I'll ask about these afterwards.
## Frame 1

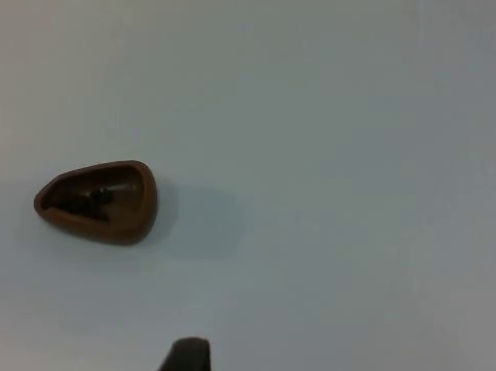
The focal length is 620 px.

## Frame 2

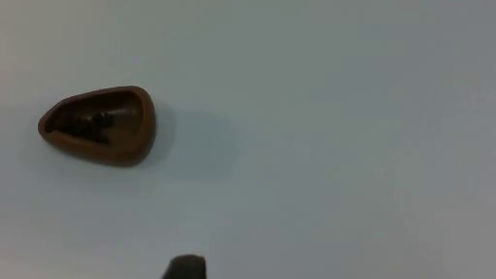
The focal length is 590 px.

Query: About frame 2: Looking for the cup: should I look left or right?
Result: left
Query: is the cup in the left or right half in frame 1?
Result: left
